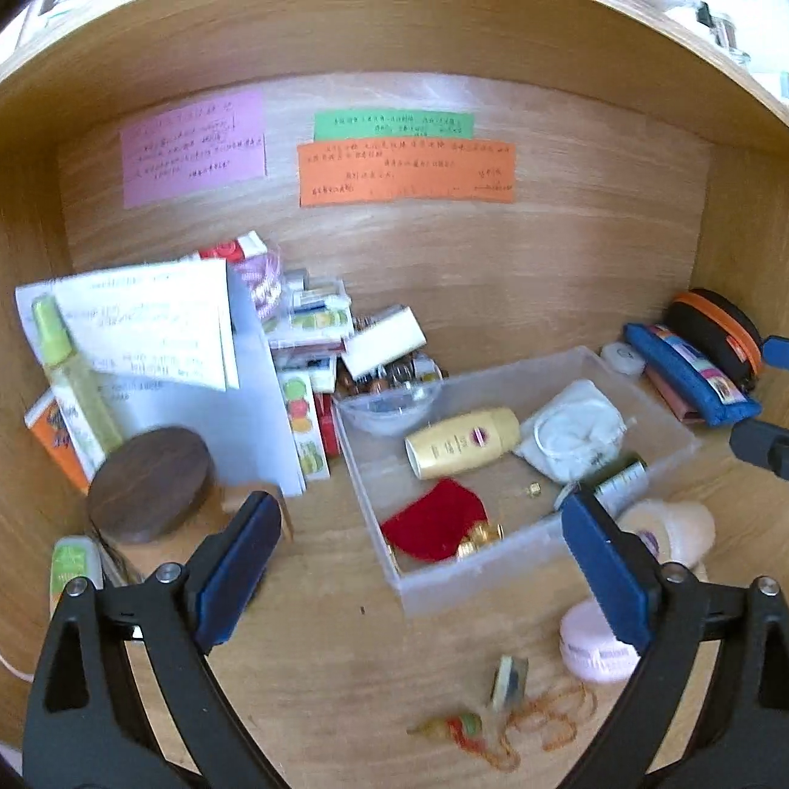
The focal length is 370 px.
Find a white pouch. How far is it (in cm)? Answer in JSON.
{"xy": [575, 434], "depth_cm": 30.4}
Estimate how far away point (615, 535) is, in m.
0.082
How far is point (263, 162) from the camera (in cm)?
26.1
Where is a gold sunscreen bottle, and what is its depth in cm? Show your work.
Position in the image: (464, 442)
Opposite edges: (456, 417), (472, 468)
Span in pixels = √((472 - 456)² + (468 - 417)²) = 53 px
Physical span ≈ 4.7 cm
Distance from the camera = focal length · physical span / span in pixels = 370 · 4.7 / 53 = 32.8 cm
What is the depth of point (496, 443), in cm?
32.2
